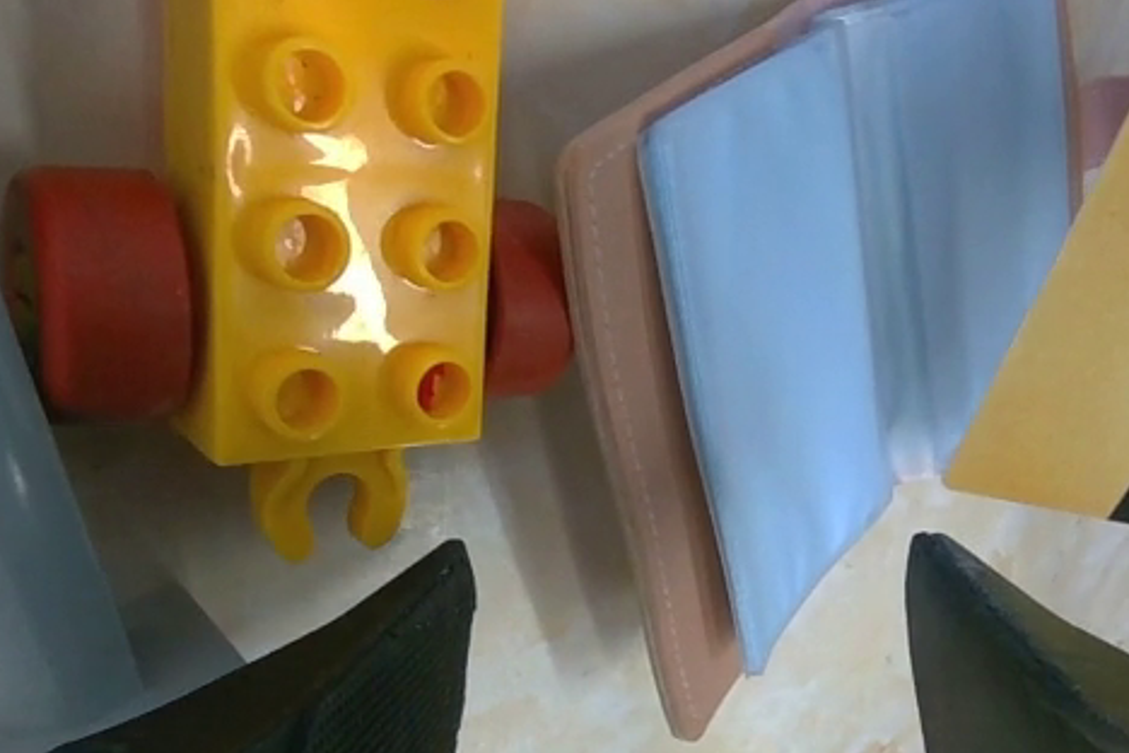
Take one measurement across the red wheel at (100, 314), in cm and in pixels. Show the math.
Actual size ~ 2.5 cm
Edge pixels: (95, 170), (105, 418)
Apparent size = sqrt((105 - 95)**2 + (418 - 170)**2) = 248 px
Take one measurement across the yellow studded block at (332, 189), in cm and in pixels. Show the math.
Actual size ~ 3.3 cm
Edge pixels: (174, 189), (490, 189)
Apparent size = 490 - 174 = 316 px
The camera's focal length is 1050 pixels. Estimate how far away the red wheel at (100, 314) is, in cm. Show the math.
Depth = focal length * actual size / apparent size = 1050 * 2.5 / 248 = 10.6 cm
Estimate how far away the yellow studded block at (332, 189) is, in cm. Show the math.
Depth = focal length * actual size / apparent size = 1050 * 3.3 / 316 = 11.0 cm
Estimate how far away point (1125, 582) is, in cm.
32.9
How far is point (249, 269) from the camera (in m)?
0.10
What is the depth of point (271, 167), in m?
0.10
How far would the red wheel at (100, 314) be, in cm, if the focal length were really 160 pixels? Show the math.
Depth = focal length * actual size / apparent size = 160 * 2.5 / 248 = 1.6 cm
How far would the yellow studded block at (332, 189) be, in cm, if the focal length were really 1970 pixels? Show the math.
Depth = focal length * actual size / apparent size = 1970 * 3.3 / 316 = 20.6 cm
